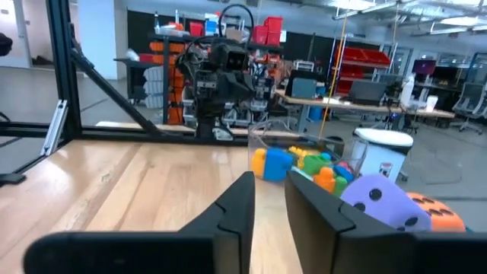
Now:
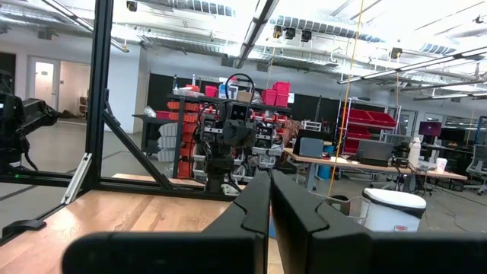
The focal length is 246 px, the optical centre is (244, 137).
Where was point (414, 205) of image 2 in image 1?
[402, 143]
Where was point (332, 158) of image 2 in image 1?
[325, 99]
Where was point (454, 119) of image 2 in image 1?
[448, 57]
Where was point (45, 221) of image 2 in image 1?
[24, 174]
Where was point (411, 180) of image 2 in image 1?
[400, 119]
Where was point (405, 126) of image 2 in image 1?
[398, 65]
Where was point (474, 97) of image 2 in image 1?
[473, 31]
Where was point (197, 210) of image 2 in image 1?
[188, 156]
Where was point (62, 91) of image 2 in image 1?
[30, 33]
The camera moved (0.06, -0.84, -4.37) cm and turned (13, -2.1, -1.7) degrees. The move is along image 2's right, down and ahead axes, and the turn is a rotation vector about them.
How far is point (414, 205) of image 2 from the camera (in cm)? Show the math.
Match in image 1: (402, 143)
Lens distortion: small
With the camera's turn undone = (402, 143) rotated by (-13, 2.1, 1.7) degrees = (420, 206)
Parallax in x = 420 − 414 = 6 px, too small to triangulate
Depth ≈ 185.3 cm
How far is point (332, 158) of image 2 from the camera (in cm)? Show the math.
Match in image 1: (325, 99)
Lens distortion: small
With the camera's turn undone = (325, 99) rotated by (-13, 2.1, 1.7) degrees = (335, 158)
Parallax in x = 335 − 332 = 3 px, too small to triangulate
Depth ≈ 246.4 cm
